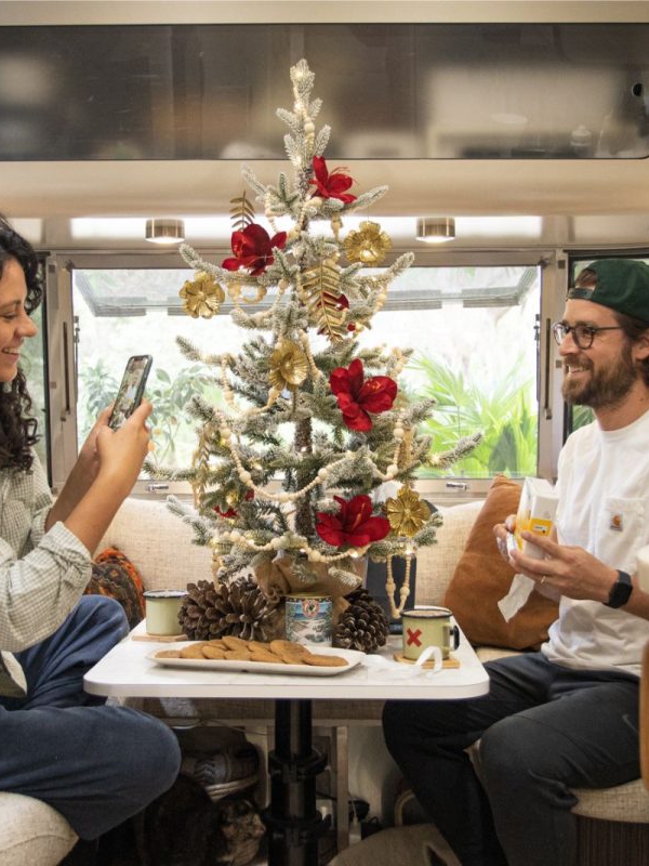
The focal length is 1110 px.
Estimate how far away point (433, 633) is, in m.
2.08
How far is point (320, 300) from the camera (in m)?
2.14
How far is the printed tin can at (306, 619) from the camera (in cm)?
212.9
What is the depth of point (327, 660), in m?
1.95
